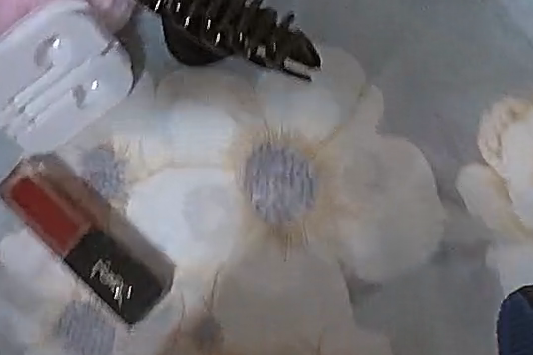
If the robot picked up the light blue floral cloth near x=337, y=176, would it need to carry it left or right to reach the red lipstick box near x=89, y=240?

Left

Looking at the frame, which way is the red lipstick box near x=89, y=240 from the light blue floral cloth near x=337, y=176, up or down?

Down

